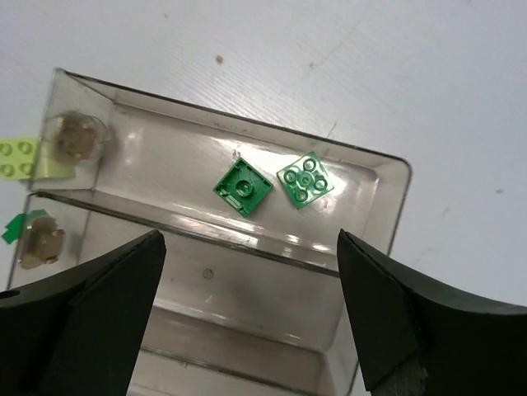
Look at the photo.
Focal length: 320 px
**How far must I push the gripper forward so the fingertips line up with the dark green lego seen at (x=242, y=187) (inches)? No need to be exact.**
3in or so.

